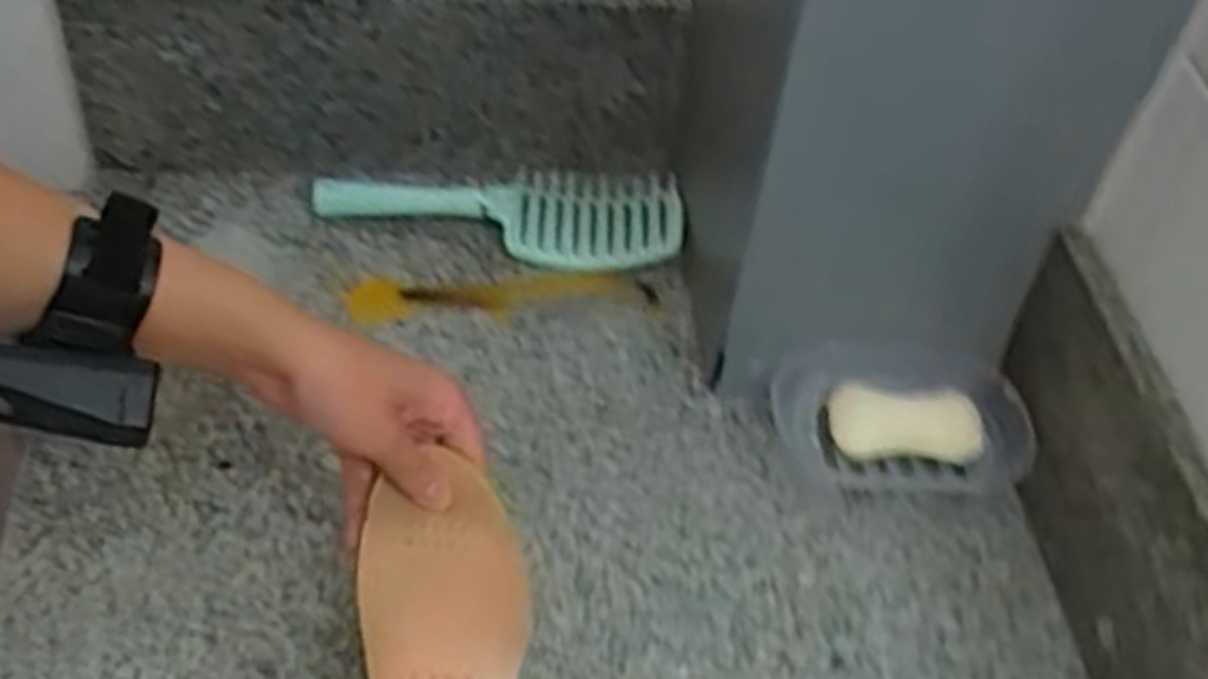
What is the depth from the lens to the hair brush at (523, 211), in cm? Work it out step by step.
Edges: (313, 211), (684, 223)
Actual span across the line of sight ≈ 26.0 cm
Apparent span = √((684 - 313)² + (223 - 211)²) = 371 px
Focal length ≈ 1210 px
Distance = focal length · actual span / apparent span = 1210 · 26.0 / 371 = 84.8 cm
